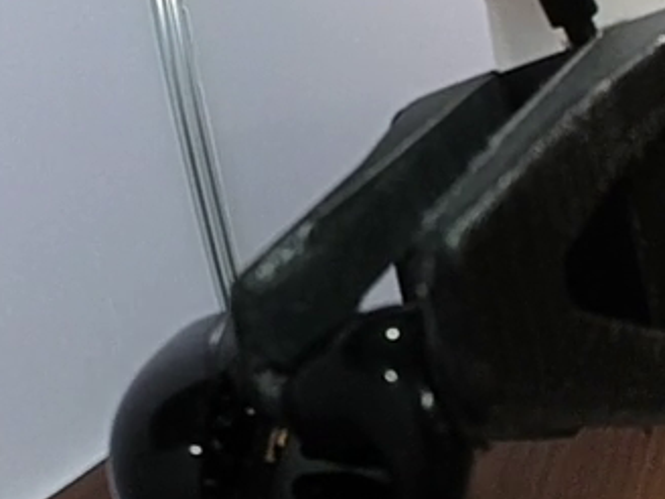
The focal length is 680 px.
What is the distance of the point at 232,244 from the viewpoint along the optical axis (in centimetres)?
97.6

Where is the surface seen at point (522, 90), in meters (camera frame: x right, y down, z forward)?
(0.034, -0.028, 0.116)

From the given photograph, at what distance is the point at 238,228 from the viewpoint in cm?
96.4

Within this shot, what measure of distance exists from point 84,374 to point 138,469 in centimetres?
74.8

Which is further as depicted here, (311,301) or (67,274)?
(67,274)

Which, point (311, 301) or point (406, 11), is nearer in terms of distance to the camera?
point (311, 301)

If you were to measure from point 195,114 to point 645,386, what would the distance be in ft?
3.008

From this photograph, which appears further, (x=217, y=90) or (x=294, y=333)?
(x=217, y=90)

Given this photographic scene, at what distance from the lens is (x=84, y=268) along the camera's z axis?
774mm

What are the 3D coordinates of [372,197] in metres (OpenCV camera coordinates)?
(0.004, -0.006, 0.077)

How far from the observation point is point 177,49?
0.906m

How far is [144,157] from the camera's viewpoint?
870 mm

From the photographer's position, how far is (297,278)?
0.215 ft

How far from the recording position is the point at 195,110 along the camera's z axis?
3.048 ft

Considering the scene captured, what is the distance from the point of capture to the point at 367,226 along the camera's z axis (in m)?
0.076

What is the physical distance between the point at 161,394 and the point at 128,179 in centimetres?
80.8

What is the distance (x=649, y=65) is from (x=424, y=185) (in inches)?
1.28
